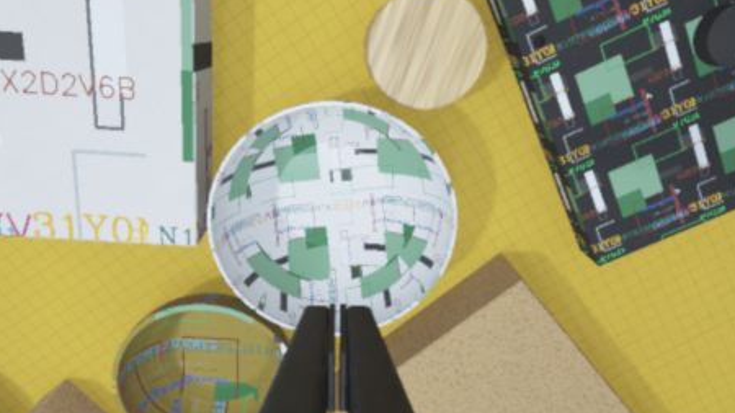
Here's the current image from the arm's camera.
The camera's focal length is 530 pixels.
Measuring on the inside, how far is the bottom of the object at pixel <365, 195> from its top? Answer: 47 mm
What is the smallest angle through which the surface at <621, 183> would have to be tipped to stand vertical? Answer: 90°
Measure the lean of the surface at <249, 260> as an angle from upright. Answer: 27°
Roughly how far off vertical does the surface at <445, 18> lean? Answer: 90°
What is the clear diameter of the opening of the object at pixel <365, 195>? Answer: 114 mm
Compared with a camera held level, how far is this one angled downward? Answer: 71°
